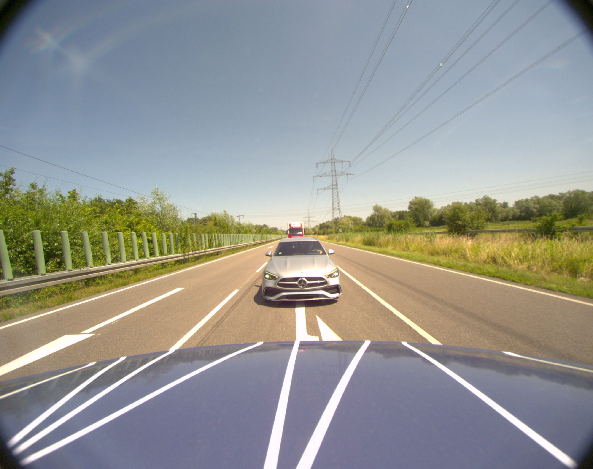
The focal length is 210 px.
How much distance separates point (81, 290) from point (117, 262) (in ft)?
14.0

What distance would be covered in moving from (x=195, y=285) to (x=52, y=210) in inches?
238

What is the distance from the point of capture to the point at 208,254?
614 inches

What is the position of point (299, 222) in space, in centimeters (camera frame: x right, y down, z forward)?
(32, -231, 3314)

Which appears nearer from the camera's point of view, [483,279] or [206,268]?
[483,279]

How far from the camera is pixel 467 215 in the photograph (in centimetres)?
2065

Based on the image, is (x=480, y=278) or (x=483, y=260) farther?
(x=483, y=260)

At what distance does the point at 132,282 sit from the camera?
8.01 m

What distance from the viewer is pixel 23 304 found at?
5258 millimetres

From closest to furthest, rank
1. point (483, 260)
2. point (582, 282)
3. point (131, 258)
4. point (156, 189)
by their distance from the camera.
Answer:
point (582, 282), point (483, 260), point (131, 258), point (156, 189)

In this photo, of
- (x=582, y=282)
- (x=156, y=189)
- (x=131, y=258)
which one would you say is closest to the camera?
(x=582, y=282)

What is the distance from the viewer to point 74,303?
19.1 feet

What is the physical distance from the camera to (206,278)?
8.62m

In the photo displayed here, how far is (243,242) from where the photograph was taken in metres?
26.9

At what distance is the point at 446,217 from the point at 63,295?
29.0 metres

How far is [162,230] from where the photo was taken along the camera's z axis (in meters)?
15.1

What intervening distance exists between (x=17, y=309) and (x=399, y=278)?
35.9 feet

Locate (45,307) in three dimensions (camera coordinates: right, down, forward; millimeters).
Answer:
(-6378, 1792, 5263)

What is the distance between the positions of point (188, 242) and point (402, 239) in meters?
15.7

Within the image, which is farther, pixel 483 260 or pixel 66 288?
pixel 483 260

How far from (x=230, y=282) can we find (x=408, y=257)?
9.83 m

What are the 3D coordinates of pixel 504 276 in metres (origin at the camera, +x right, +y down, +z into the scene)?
(6.51, 1.24, 6.55)

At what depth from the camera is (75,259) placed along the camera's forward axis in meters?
7.14
